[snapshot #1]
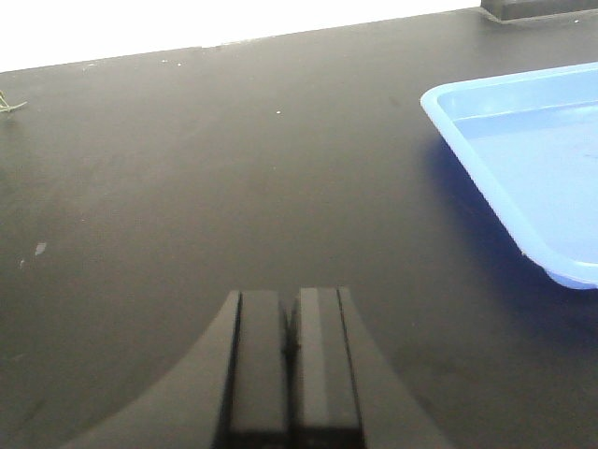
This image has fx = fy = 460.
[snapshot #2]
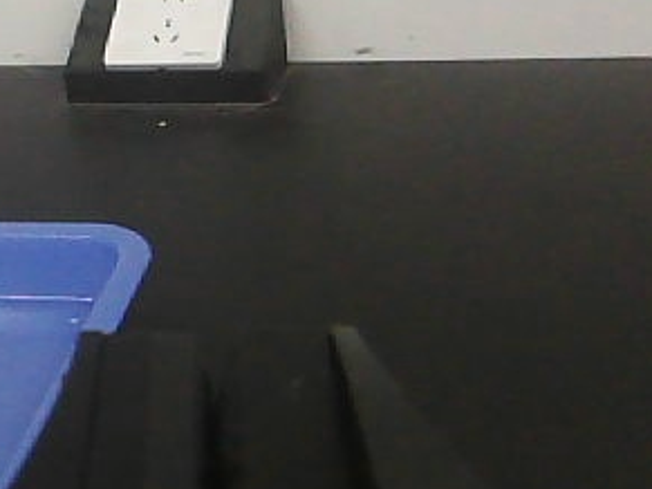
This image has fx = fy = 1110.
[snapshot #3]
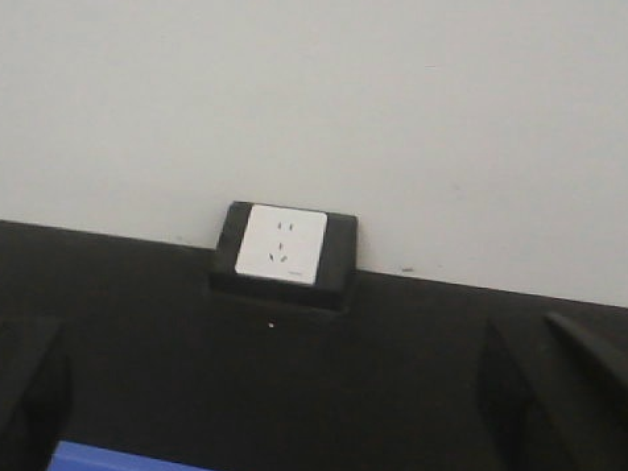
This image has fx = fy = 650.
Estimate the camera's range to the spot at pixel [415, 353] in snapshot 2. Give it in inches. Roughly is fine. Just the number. 18
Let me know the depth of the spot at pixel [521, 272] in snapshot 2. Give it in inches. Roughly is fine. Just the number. 21
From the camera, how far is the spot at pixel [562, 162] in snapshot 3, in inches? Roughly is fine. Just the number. 26
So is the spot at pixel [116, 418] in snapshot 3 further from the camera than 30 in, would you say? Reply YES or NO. NO.
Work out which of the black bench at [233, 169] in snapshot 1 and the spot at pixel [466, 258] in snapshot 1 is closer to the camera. spot at pixel [466, 258] in snapshot 1
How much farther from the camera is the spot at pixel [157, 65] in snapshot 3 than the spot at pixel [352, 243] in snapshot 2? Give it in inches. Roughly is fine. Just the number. 6
